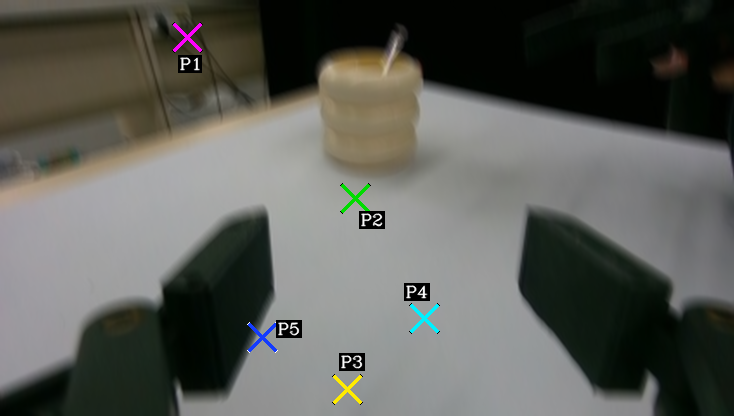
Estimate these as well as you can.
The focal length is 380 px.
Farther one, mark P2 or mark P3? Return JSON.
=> {"result": "mark P2"}
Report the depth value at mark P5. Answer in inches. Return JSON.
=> {"result_in": 8.7}
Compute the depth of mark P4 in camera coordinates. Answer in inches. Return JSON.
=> {"result_in": 9.3}
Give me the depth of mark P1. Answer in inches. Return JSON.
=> {"result_in": 59.3}
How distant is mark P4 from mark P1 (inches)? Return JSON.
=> {"result_in": 65.5}
